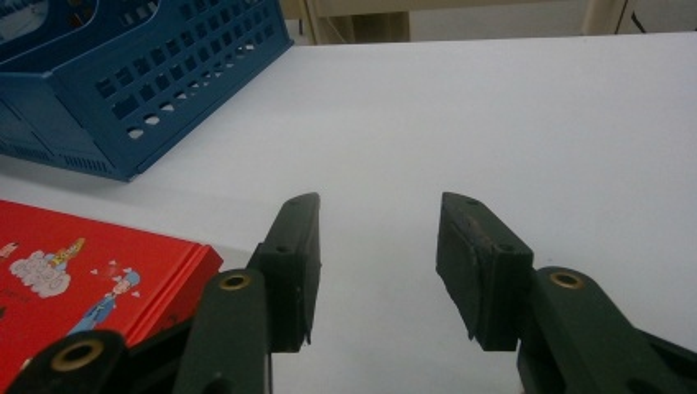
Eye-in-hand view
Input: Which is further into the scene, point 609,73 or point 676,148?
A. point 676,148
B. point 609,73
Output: B
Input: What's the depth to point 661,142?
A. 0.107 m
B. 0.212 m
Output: B
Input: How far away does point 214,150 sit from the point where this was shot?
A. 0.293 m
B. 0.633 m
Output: A
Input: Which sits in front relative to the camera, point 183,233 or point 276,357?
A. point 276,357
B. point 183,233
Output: A
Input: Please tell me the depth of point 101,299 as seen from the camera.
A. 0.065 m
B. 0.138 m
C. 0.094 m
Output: B
